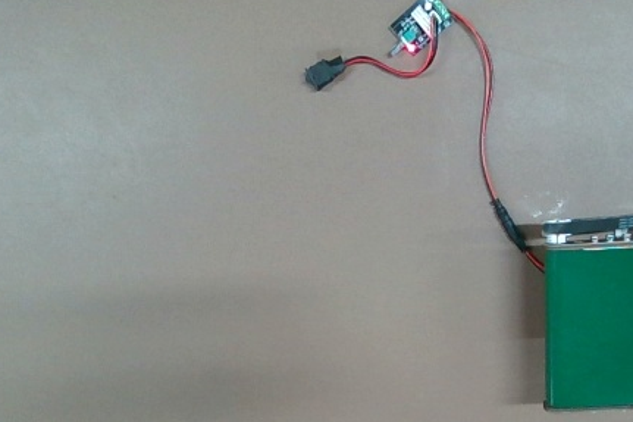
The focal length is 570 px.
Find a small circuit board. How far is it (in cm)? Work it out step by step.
Location: (411, 28)
Edge pixels: (391, 51), (443, 3)
Apparent size = sqrt((443 - 391)**2 + (51 - 3)**2) = 71 px
Real size ~ 6.3 cm
Distance = focal length * real size / apparent size = 570 * 6.3 / 71 = 50.6 cm
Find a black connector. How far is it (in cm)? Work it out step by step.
Location: (319, 75)
Edge pixels: (309, 81), (342, 60)
Apparent size = sqrt((342 - 309)**2 + (81 - 60)**2) = 39 px
Real size ~ 3.7 cm
Distance = focal length * real size / apparent size = 570 * 3.7 / 39 = 54.1 cm
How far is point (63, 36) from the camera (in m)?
0.540
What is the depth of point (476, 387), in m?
0.603
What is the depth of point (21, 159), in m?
0.563
